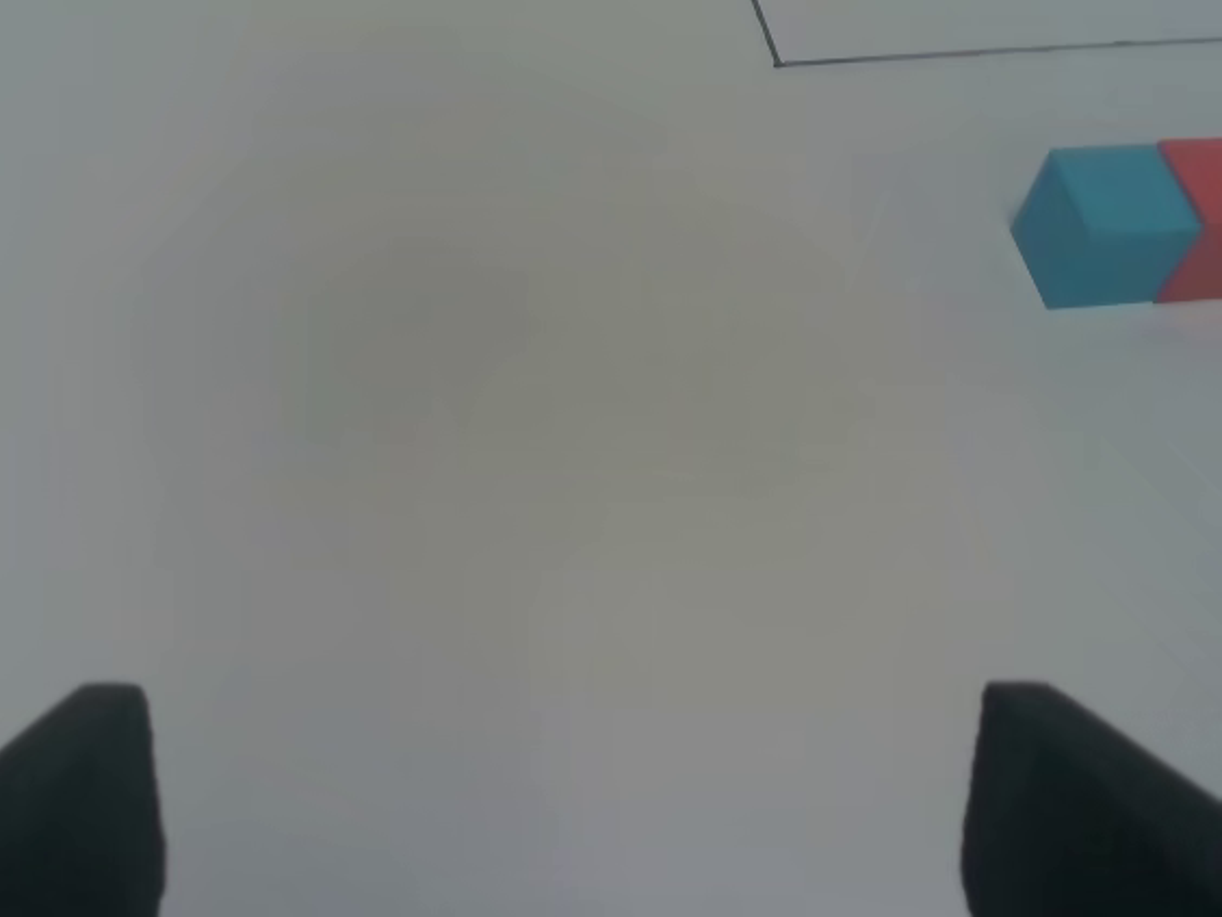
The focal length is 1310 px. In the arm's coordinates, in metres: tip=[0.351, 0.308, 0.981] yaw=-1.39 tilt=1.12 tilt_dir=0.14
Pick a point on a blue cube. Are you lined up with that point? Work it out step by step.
Blue cube: at (1108, 226)
Spot straight below the gripper: below the picture
Error right in the picture ≈ 0.199 m
Error up in the picture ≈ 0.271 m
Picture right, in the arm's axes = (cos(yaw), sin(yaw)) = (cos(-1.39), sin(-1.39)) = (0.180, -0.984)
Picture up, in the arm's axes = (-sin(yaw), cos(yaw)) = (0.984, 0.180)
Move = error right × picture right + error up × picture up = 0.199 × (0.180, -0.984) + 0.271 × (0.984, 0.180) = (0.302, -0.147) m
Goal = tip + move = (0.351, 0.308) + (0.302, -0.147) = (0.653, 0.161) m
Distance to move = √(0.302² + (-0.147)²) = 0.336 m
Lined up (within 0.02 m)? 0.336 ≥ 0.02, so no
